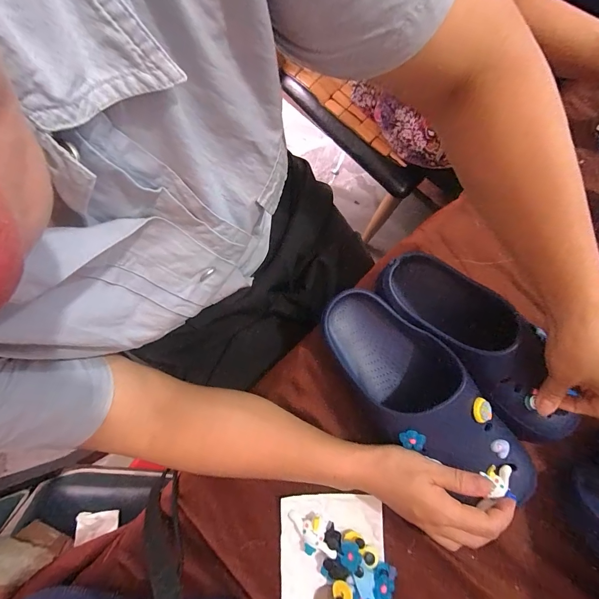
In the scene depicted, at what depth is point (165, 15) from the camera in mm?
144

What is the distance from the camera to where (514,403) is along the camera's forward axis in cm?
34.6

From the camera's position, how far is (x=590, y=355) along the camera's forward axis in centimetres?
26.3

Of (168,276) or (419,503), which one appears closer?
(168,276)

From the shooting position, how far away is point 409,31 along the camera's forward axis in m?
0.186

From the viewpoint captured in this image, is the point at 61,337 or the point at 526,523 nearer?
the point at 61,337

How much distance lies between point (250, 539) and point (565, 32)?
671mm

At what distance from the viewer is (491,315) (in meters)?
0.354

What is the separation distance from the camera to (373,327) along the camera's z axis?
0.389m

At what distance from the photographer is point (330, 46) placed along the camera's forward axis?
0.195 metres

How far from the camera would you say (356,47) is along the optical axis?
0.195m

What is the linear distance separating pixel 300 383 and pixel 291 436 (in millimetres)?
73

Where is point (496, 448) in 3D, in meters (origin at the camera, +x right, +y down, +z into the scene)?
(0.201, 0.152, 0.326)

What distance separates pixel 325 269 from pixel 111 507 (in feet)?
1.703

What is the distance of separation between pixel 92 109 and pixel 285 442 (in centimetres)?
31.4

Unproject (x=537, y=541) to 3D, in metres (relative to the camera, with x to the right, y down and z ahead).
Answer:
(0.274, 0.279, 0.368)

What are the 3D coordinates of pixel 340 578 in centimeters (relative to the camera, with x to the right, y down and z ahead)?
(4.4, 30.5, 34.9)

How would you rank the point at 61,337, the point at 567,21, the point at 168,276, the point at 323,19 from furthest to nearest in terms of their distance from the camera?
the point at 567,21, the point at 168,276, the point at 61,337, the point at 323,19

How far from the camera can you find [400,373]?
38.7cm

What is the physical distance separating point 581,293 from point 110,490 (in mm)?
698

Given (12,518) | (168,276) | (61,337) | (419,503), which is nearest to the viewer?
(61,337)

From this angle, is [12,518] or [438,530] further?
[12,518]

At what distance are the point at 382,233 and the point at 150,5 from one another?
99.3 centimetres
